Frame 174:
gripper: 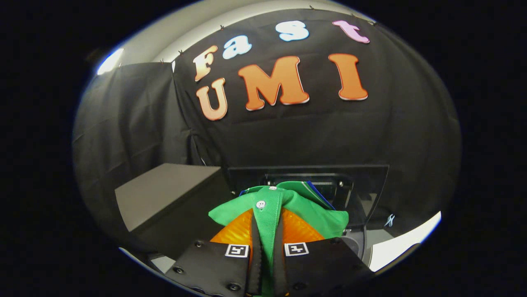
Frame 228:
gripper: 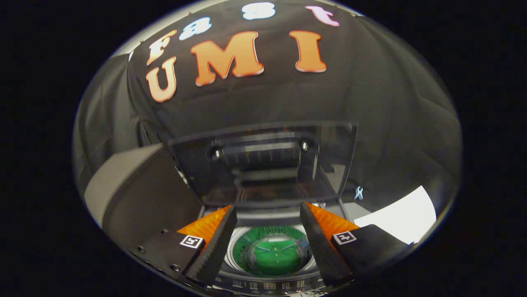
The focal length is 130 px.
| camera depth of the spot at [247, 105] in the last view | 636 millimetres |
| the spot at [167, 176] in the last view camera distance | 264 millimetres |
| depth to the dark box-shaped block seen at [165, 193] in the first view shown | 256 millimetres |
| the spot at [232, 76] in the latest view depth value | 548 millimetres |
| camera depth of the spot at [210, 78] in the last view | 557 millimetres |
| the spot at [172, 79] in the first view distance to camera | 942 millimetres |
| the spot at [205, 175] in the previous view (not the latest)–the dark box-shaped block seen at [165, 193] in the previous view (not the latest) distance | 131 millimetres |
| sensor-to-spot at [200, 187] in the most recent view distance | 295 millimetres |
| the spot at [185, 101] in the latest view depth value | 641 millimetres |
